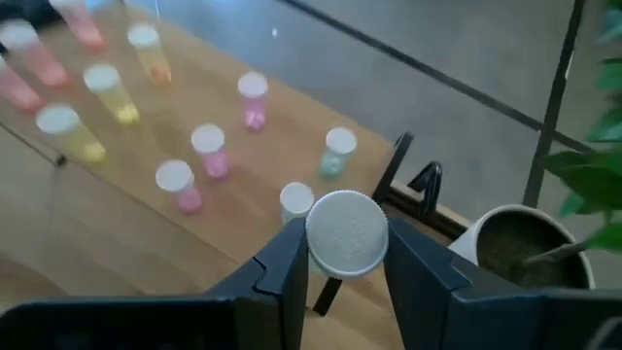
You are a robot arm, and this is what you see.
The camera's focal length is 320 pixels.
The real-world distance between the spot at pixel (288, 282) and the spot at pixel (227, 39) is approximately 6.1 feet.
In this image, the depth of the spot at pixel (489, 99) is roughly 5.9 feet.
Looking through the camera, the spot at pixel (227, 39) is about 5.6 feet away.
